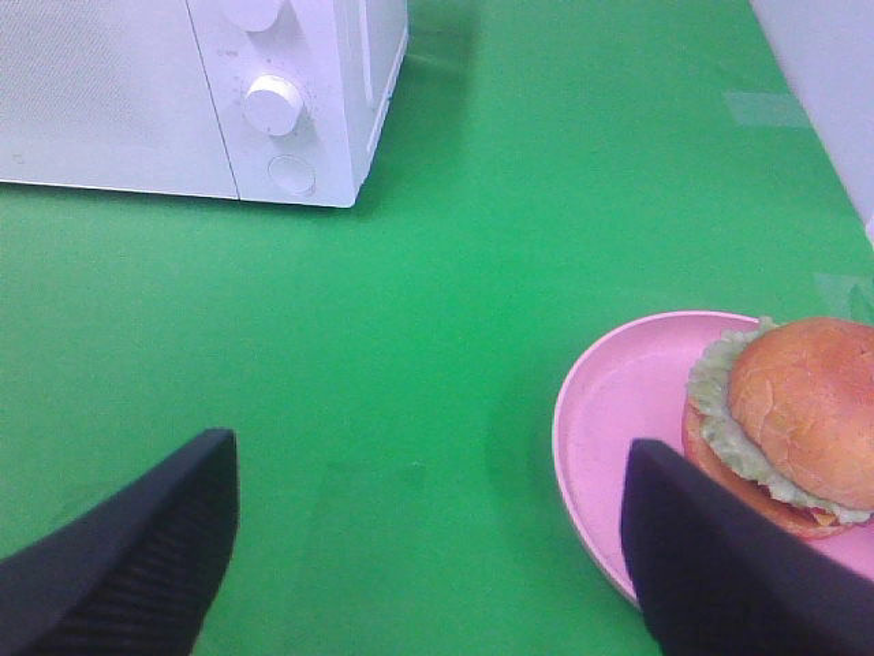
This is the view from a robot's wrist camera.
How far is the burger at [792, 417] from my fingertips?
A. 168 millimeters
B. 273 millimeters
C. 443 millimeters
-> B
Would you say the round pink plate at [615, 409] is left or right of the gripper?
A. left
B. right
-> B
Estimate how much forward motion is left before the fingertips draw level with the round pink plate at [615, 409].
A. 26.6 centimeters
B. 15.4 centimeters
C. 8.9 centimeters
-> A
